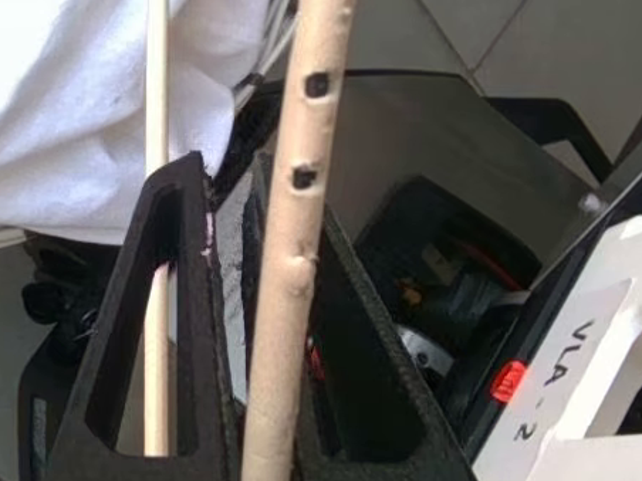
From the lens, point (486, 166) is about 638 millimeters away.
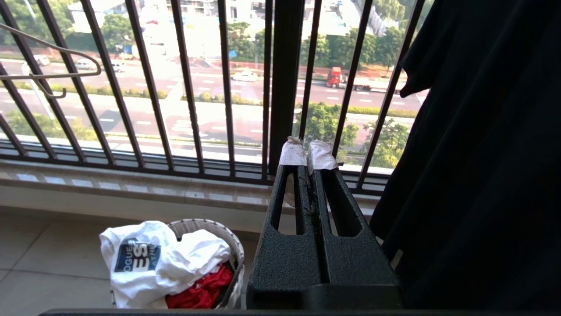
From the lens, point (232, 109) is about 994 millimeters away.
